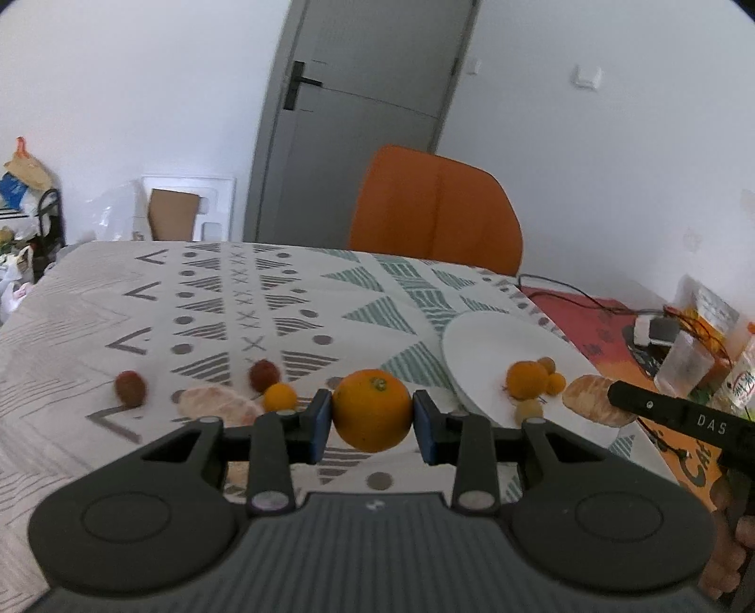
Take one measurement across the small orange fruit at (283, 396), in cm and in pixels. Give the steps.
Real size ≈ 2.5 cm
Edges: (262, 398), (297, 396)
Apparent size = sqrt((297 - 262)^2 + (398 - 396)^2) = 35 px
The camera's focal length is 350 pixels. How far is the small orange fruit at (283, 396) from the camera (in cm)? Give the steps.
Distance = focal length * real size / apparent size = 350 * 2.5 / 35 = 25.0 cm
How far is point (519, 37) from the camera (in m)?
1.034
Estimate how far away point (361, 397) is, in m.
0.132
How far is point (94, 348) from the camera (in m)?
0.229
